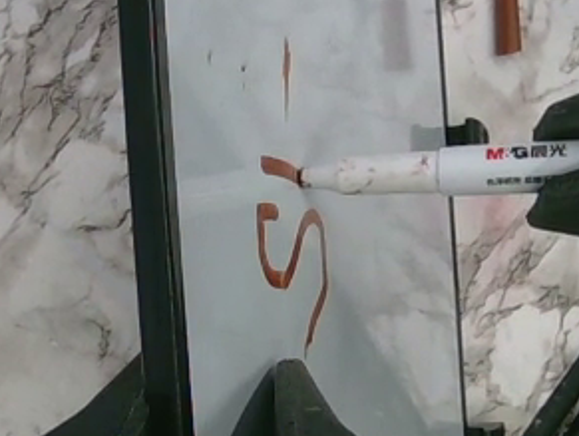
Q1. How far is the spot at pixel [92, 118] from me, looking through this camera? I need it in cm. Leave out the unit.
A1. 34.5

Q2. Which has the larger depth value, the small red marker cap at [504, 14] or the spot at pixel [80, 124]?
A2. small red marker cap at [504, 14]

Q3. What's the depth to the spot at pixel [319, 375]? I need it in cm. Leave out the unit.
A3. 17.1

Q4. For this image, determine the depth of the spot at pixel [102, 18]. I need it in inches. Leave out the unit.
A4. 13.8

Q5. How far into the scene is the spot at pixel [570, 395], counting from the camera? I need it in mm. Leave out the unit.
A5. 436

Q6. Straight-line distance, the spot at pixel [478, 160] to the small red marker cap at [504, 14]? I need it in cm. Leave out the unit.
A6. 29.9

